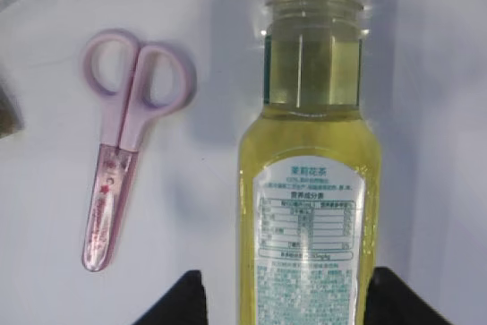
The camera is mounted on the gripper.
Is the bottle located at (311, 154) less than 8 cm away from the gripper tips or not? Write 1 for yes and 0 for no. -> 1
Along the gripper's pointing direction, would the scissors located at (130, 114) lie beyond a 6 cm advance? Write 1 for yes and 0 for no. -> 1
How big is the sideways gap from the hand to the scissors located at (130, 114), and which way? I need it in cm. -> To line the gripper up with the scissors located at (130, 114), it needs to move 7.4 cm left.
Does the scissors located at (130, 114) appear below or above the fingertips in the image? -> The scissors located at (130, 114) appears above the fingertips in the image.
